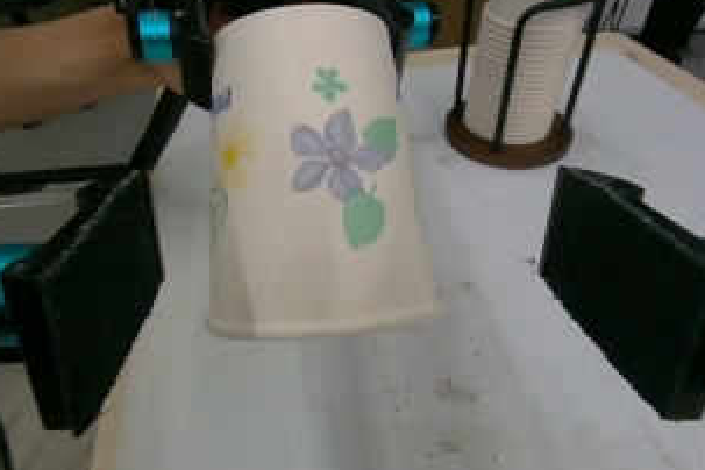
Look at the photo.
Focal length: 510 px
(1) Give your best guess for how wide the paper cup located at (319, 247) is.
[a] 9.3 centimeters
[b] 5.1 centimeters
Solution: [b] 5.1 centimeters
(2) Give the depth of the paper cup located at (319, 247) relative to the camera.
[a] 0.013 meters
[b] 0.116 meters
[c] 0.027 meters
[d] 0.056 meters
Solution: [b] 0.116 meters
